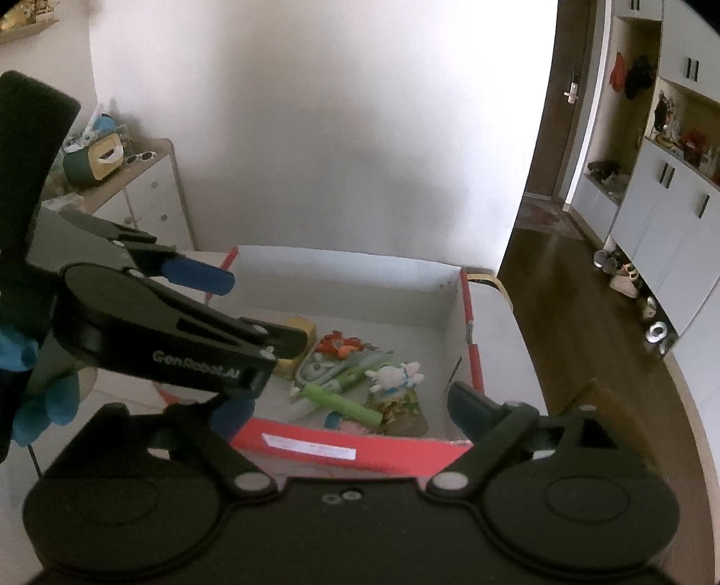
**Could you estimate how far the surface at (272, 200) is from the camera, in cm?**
112.8 cm.

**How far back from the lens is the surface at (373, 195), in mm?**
1093 mm.

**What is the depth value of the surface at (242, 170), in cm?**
105.1 cm.

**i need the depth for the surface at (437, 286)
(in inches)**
14.9 in.

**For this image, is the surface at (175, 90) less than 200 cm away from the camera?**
Yep.

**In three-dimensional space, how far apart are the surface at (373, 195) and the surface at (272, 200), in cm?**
35.8 cm.

